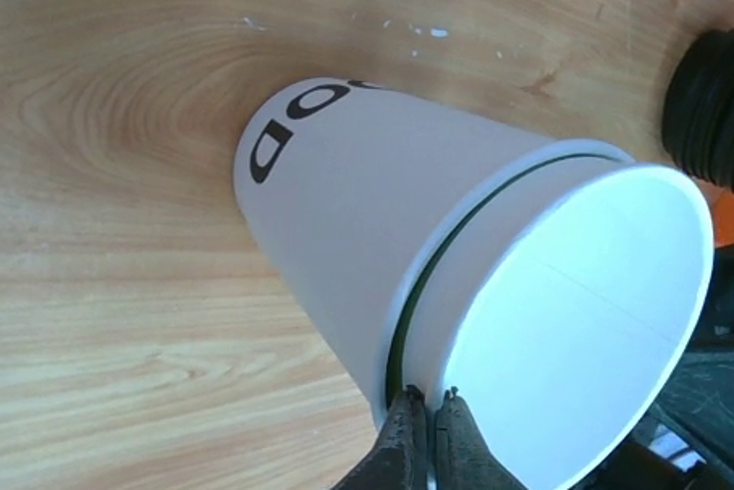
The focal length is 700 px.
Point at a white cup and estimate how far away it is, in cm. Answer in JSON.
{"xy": [492, 256], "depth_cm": 12.9}
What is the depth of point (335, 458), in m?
0.332
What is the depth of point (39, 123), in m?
0.175
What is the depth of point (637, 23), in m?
0.352
